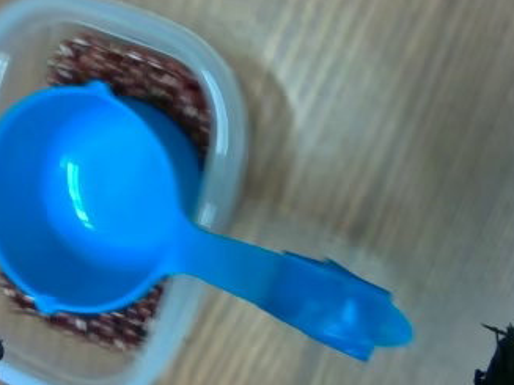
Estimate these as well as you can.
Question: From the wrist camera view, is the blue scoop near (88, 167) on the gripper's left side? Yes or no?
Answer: yes

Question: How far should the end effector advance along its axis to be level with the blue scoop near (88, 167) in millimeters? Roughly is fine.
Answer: 142 mm

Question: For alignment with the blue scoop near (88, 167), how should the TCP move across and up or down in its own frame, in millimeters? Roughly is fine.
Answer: 72 mm to the left; 23 mm down

